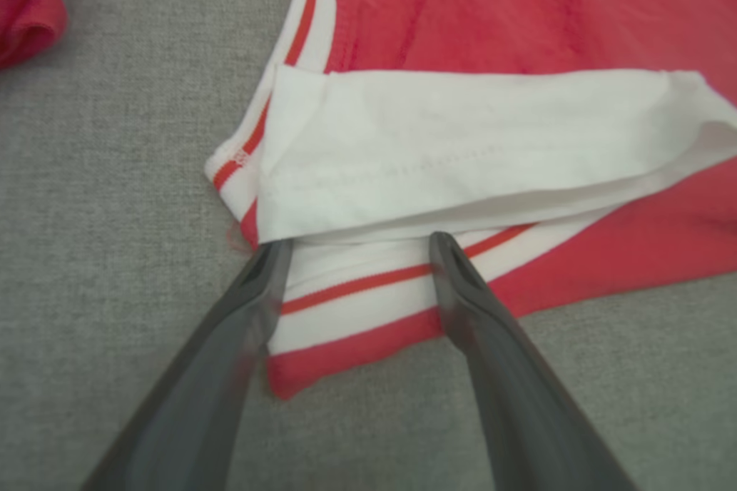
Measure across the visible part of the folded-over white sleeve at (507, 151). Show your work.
Real size ≈ 4.7 cm
Edges: (507, 224), (508, 74)
Size in pixels = √((508 - 507)² + (224 - 74)²) = 150 px
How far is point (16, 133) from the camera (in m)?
0.094
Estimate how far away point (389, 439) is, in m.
0.093
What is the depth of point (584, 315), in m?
0.112
